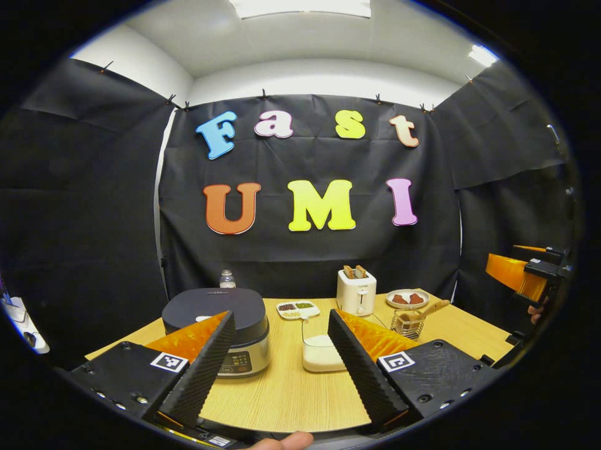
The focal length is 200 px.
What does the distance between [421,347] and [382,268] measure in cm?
95.9

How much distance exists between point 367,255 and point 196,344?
0.95 metres

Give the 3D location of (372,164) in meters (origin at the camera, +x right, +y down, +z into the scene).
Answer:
(0.381, -0.357, 0.958)

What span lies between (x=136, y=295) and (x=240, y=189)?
832mm

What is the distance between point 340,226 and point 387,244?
26.1 centimetres

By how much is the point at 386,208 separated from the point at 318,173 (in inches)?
15.61

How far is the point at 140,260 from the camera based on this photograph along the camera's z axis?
0.75 m

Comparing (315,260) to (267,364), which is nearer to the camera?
(267,364)

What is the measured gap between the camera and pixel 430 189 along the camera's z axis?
0.90 meters

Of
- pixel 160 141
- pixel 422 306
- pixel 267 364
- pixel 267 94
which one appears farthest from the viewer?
pixel 267 94

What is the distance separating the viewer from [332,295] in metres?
0.93

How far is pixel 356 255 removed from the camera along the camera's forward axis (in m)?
0.95

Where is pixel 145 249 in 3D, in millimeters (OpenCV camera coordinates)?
(-781, 137, 784)

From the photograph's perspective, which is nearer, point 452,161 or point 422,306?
point 422,306

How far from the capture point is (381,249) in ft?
3.08

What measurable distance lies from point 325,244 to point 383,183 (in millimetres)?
469

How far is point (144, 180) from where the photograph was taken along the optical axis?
78.5cm

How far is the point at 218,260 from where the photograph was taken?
0.91 m

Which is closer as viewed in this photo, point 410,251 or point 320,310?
point 320,310

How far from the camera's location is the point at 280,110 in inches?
38.75

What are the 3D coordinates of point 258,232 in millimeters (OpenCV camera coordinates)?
(-199, 39, 941)

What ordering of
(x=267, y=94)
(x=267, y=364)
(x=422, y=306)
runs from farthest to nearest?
(x=267, y=94) → (x=422, y=306) → (x=267, y=364)

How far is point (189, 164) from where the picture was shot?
938mm
